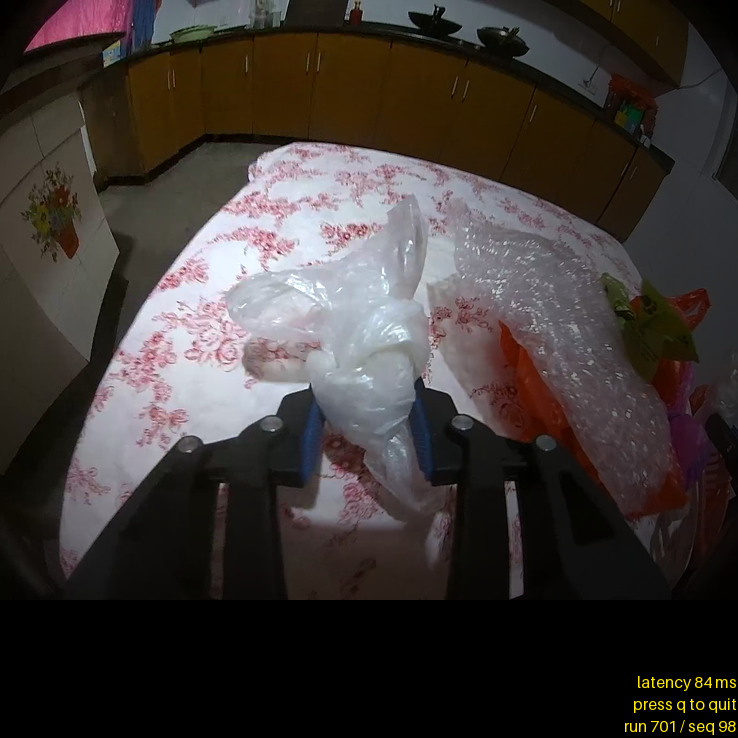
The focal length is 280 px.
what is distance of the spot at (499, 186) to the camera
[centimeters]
Looks like 32.7 centimetres.
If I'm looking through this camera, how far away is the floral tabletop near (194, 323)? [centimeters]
14.8 centimetres, roughly.
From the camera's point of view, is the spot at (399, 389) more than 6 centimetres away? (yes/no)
yes
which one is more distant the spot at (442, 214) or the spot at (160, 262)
Probably the spot at (160, 262).
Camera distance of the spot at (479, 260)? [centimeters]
The depth is 12.7 centimetres.
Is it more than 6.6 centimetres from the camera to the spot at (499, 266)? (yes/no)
yes
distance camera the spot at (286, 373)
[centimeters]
Somewhere near 13.9 centimetres.
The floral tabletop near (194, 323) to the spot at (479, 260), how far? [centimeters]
My estimate is 16.3 centimetres.
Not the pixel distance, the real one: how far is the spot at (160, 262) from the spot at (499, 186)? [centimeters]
About 102.7 centimetres, straight-line.
